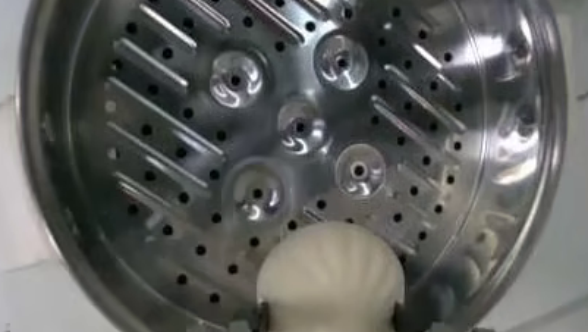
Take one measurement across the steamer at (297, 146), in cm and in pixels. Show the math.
Physical size: about 29.5 cm
Edge pixels: (25, 146), (560, 146)
Size in pixels = 560 - 25 = 535 px
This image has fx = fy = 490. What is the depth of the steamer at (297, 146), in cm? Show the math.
Distance from the camera = focal length * physical size / size in pixels = 490 * 29.5 / 535 = 27.0 cm
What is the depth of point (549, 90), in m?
0.297
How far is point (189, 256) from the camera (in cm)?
31.4
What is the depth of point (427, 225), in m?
0.358
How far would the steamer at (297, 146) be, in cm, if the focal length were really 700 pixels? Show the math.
Distance from the camera = focal length * physical size / size in pixels = 700 * 29.5 / 535 = 38.6 cm
